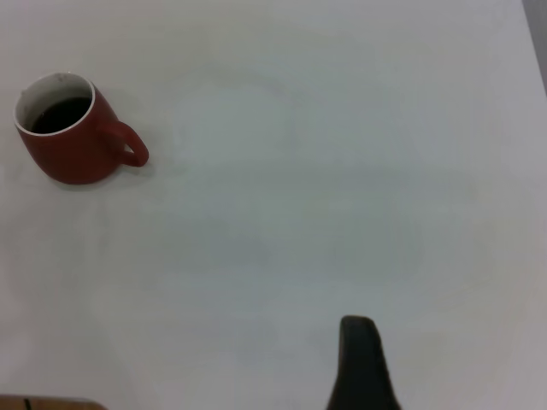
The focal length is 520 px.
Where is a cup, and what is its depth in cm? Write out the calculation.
Location: (73, 131)
Edges: (39, 166), (109, 105)
Apparent span = sqrt((109 - 39)^2 + (166 - 105)^2) = 93 px
Actual span ≈ 9.6 cm
Depth = focal length * actual span / apparent span = 520 * 9.6 / 93 = 53.7 cm
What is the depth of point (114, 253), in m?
0.531
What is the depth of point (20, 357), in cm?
48.2
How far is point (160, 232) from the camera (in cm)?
54.2
